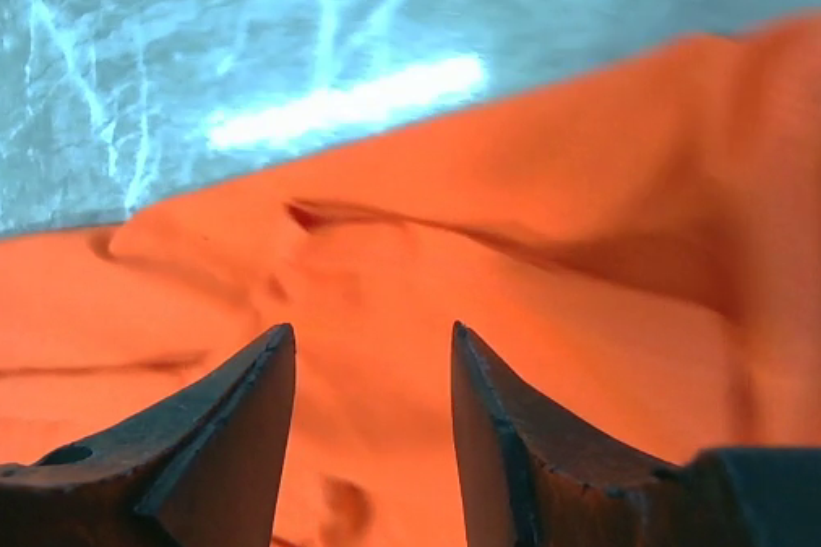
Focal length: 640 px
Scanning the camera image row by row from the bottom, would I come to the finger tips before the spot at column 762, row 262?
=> Yes.
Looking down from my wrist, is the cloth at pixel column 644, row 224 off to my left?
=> no
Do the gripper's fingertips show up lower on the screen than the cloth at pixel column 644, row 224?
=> Yes.
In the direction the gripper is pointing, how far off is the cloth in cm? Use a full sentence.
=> Along where the gripper points, the separation between its tips and the cloth is 3.8 centimeters.
